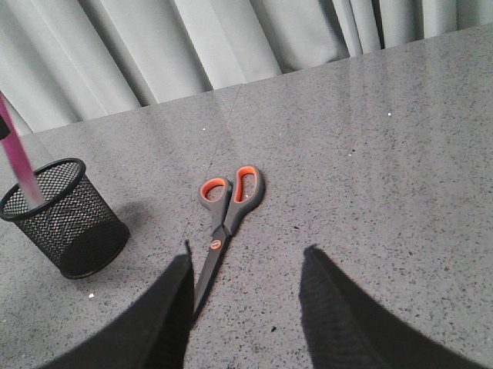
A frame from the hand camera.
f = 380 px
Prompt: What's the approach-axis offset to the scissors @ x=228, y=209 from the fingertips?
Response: 25.6 centimetres from the fingertips.

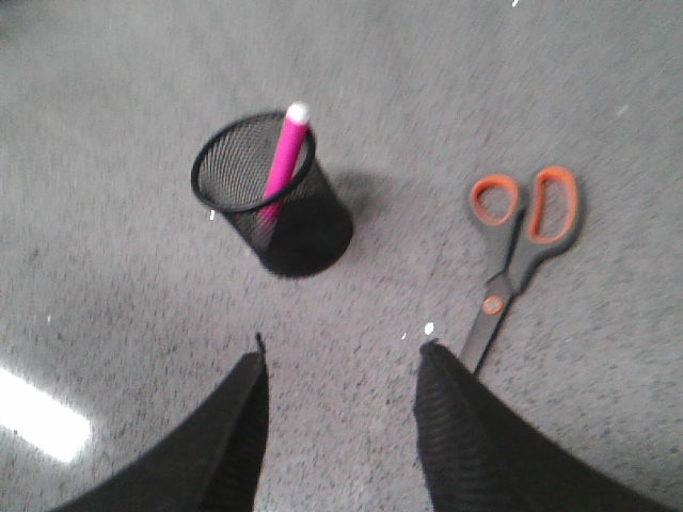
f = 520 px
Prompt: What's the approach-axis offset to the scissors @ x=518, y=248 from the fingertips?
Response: 22.5 centimetres from the fingertips.

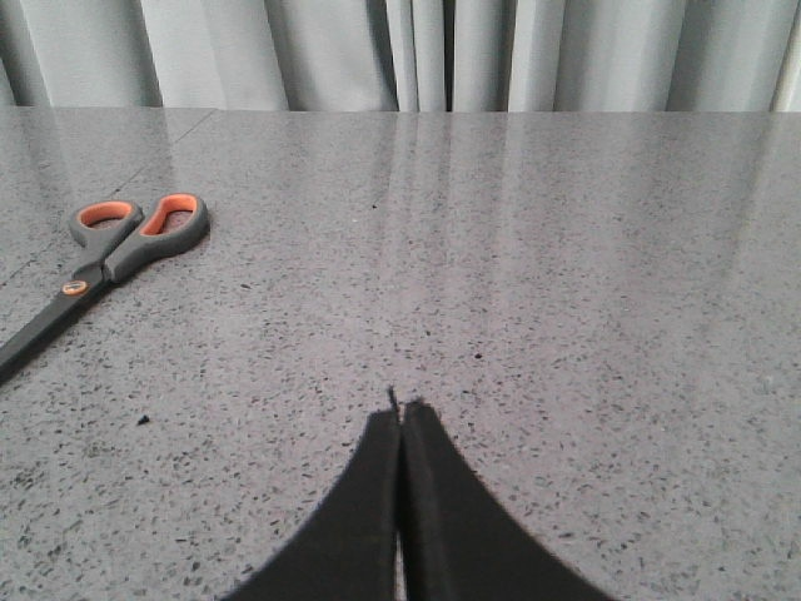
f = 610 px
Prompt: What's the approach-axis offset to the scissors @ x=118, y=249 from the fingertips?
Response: 21.6 centimetres from the fingertips.

